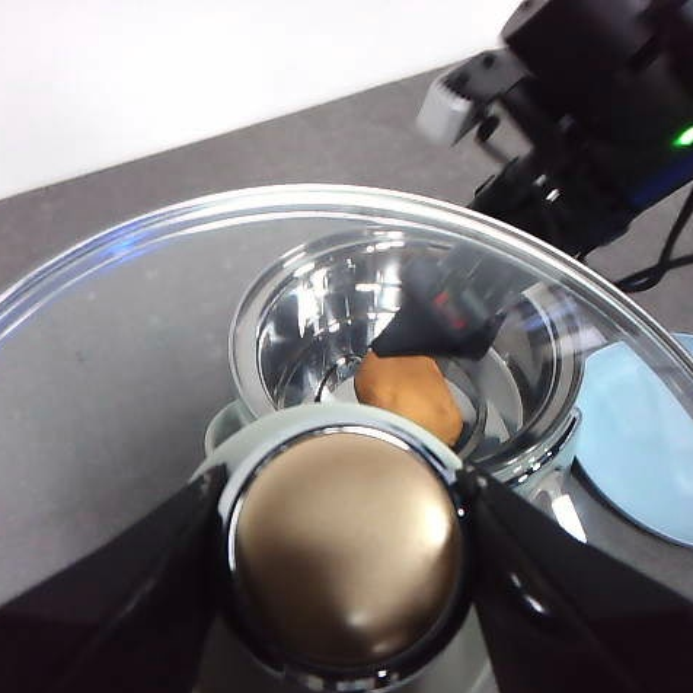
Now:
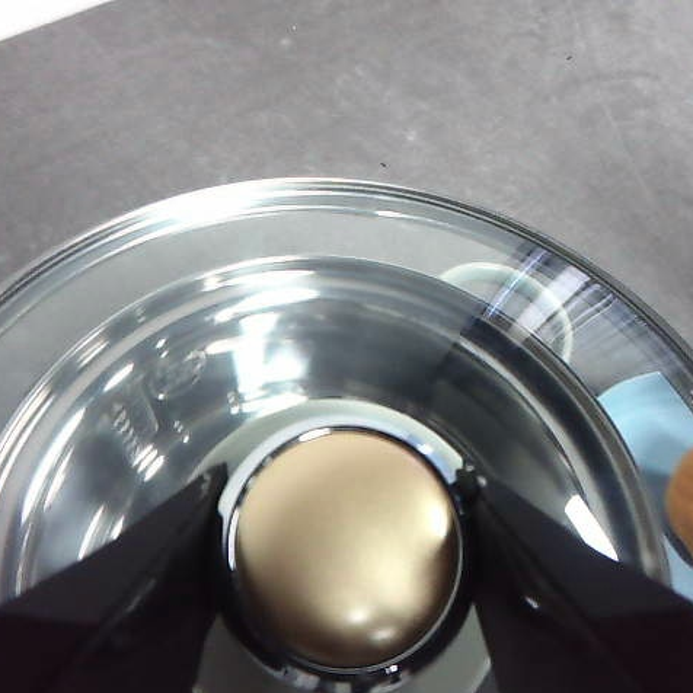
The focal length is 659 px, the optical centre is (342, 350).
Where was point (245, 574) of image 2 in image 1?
moved
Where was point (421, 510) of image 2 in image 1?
moved
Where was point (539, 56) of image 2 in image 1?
hidden
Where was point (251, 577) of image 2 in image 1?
moved
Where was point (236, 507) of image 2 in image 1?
moved
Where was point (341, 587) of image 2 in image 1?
moved
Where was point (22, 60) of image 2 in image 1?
[262, 136]
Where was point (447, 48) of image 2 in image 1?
hidden
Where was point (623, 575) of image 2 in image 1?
on the gripper
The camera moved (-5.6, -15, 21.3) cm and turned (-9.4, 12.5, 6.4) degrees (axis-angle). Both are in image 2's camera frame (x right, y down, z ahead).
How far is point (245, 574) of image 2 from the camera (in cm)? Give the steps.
Same point in image 1: it moved, so can't triangulate
Depth ≈ 10.4 cm
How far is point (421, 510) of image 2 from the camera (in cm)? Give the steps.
Same point in image 1: it moved, so can't triangulate
Depth ≈ 10.7 cm
